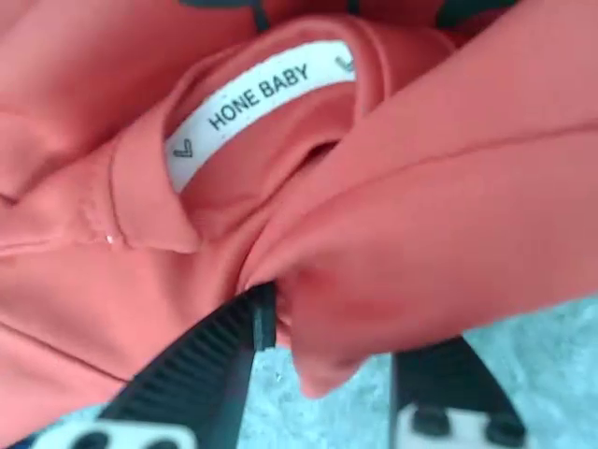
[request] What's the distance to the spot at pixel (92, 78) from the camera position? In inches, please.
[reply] Around 3.9 in.
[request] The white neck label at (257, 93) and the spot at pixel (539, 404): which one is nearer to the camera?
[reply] Going with the white neck label at (257, 93).
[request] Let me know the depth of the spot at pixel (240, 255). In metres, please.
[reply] 0.121 m.
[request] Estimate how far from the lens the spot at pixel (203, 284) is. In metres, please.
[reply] About 0.124 m from the camera.
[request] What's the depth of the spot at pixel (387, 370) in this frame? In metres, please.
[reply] About 0.145 m from the camera.
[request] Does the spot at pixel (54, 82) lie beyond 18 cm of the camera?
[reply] nope
